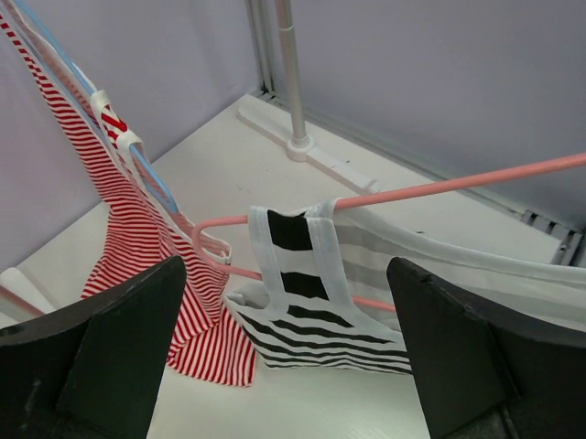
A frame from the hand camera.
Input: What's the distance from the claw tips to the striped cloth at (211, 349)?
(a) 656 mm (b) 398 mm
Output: (b)
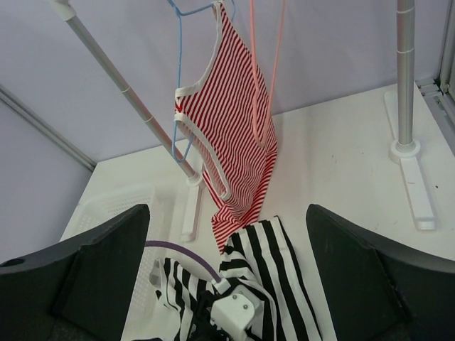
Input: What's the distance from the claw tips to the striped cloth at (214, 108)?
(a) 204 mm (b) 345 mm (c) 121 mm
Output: (b)
